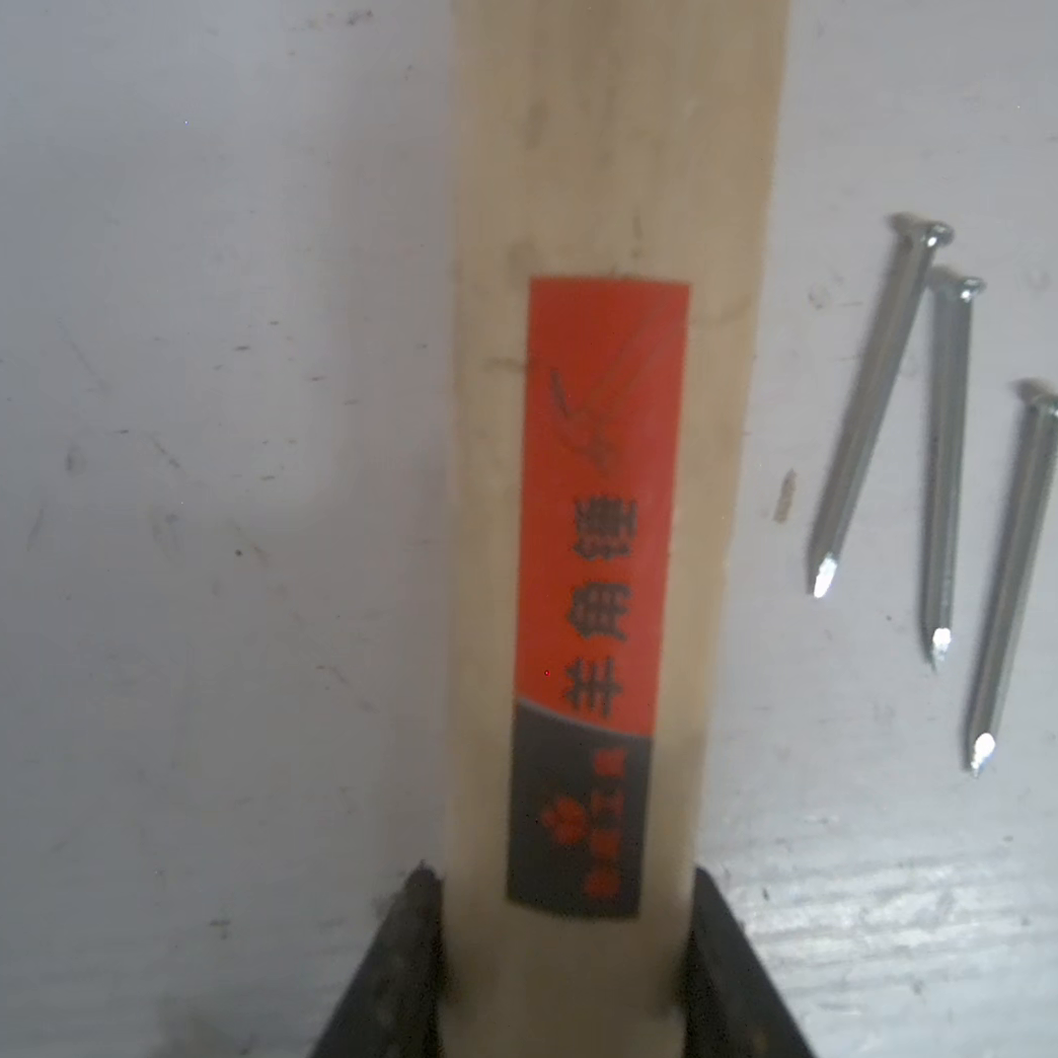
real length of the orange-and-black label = 6.2 cm
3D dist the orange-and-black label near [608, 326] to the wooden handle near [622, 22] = 2.5 cm
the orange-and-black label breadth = 1.5 cm
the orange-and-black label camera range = 6.5 cm
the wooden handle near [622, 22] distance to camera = 6.2 cm
